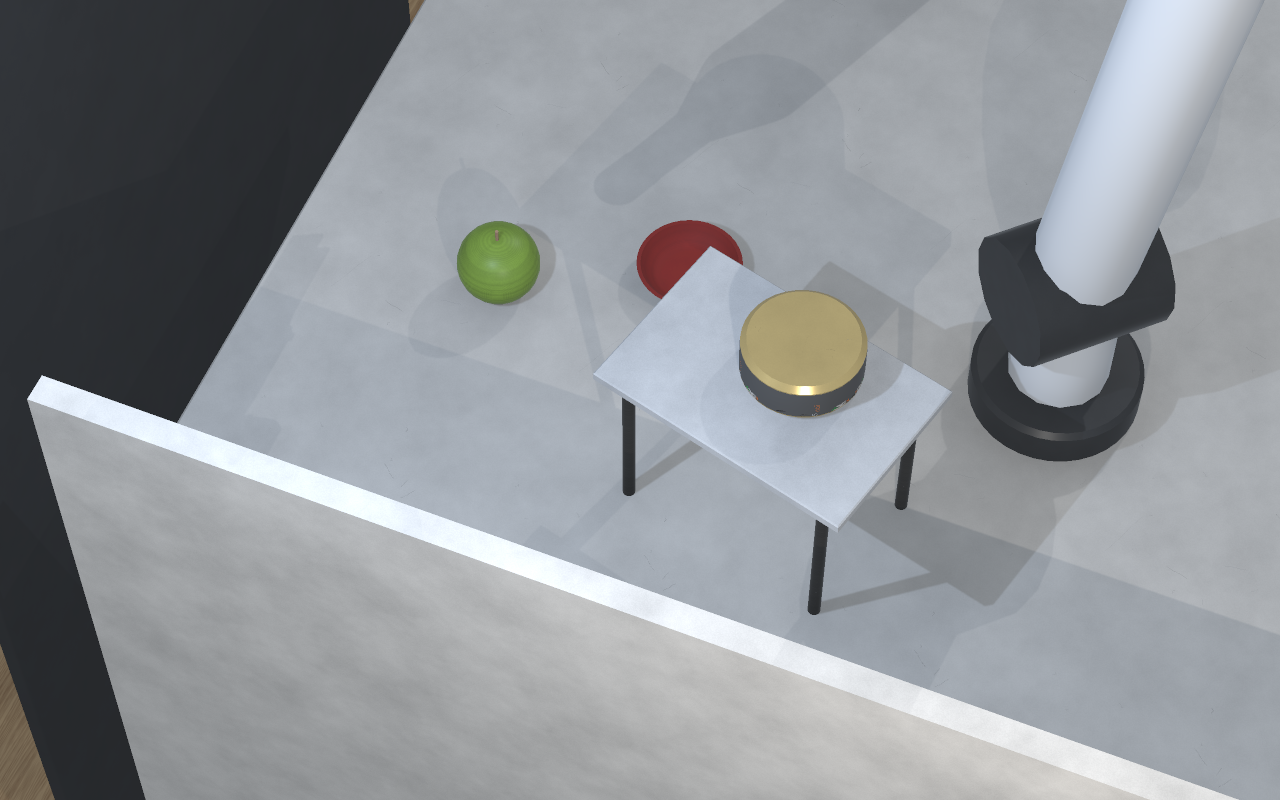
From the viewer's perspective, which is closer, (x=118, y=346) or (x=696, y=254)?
(x=696, y=254)

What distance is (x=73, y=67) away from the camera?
2303mm

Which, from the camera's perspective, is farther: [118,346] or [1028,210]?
[118,346]

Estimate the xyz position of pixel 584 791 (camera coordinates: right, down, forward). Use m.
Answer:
(-0.038, 0.270, 2.144)

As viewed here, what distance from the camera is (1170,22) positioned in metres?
1.778

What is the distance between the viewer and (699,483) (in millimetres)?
2213

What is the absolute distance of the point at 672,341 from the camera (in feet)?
6.894

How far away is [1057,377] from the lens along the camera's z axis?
7.144ft

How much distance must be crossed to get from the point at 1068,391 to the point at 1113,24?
39.5cm

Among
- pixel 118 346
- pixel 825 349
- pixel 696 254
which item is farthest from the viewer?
pixel 118 346

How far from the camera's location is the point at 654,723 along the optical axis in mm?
2018

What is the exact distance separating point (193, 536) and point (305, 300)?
0.959 feet

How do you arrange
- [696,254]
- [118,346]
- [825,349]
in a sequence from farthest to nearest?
1. [118,346]
2. [696,254]
3. [825,349]

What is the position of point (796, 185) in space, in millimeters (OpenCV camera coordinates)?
(119, -163, 2360)

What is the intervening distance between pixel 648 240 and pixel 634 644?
45.9 centimetres

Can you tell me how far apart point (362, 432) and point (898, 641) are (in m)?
0.415

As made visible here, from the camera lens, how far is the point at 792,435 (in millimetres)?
2060

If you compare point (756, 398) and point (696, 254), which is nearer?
point (756, 398)

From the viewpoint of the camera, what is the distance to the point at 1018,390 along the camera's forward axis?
7.267ft

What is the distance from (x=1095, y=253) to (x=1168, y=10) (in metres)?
0.286

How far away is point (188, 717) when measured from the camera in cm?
231.3

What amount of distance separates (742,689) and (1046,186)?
60.0cm

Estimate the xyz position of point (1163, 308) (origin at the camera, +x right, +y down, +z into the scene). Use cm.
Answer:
(35.8, -6.3, 212.2)
